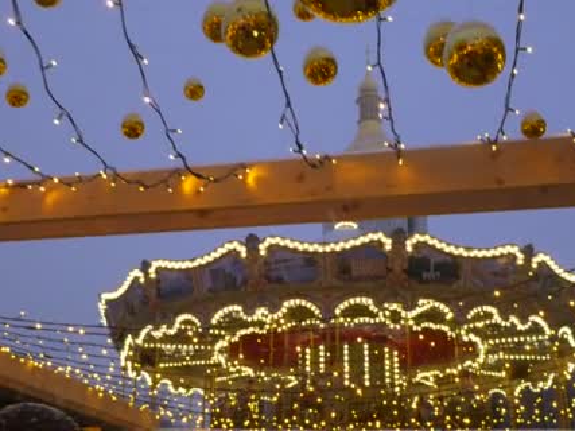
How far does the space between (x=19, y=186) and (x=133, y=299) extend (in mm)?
6364

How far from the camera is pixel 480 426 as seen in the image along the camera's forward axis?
1290cm

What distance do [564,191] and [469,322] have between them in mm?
6796

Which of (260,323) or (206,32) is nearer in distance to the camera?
(206,32)

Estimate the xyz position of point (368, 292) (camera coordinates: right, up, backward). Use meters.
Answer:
(0.94, -0.90, -10.31)

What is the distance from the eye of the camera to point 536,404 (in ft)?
47.4

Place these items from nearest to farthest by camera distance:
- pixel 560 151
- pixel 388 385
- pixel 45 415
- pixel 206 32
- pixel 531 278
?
1. pixel 45 415
2. pixel 206 32
3. pixel 560 151
4. pixel 531 278
5. pixel 388 385

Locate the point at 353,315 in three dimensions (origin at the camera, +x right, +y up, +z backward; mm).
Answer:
(800, -1216, -10727)

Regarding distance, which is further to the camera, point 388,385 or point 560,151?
point 388,385

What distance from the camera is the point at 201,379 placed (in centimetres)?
1378

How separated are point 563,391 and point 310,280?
13.8ft

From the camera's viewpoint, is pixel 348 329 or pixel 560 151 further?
pixel 348 329

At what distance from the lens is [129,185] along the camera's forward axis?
4492mm

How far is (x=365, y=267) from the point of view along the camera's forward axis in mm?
10087

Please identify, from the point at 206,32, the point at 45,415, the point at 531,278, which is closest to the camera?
the point at 45,415

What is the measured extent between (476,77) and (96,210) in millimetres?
2329

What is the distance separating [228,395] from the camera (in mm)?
12891

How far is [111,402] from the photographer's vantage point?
1027 centimetres

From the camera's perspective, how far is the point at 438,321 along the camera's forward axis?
11.0 meters

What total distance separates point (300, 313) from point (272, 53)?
7924mm

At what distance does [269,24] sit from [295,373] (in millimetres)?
9851

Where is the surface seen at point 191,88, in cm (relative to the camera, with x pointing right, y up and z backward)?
(-43, 57, -393)

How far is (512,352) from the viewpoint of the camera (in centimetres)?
1198
